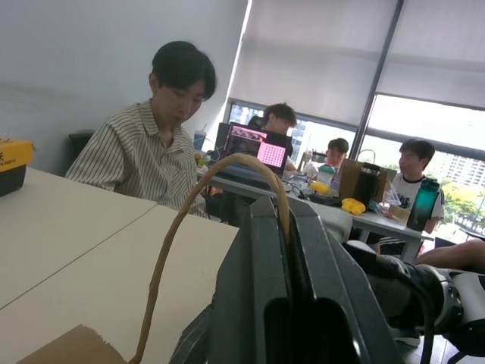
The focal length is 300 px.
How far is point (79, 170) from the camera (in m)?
0.931
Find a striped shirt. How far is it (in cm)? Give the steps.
Position in the image: (125, 159)
Opposite edges: (93, 135), (196, 165)
Size in the image = sqrt((196 - 93)^2 + (165 - 135)^2) = 107 px
Physical size ≈ 36.1 cm
Distance = focal length * physical size / size in the image = 300 * 36.1 / 107 = 101.2 cm
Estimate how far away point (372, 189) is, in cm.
122.1
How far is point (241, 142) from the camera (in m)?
1.487
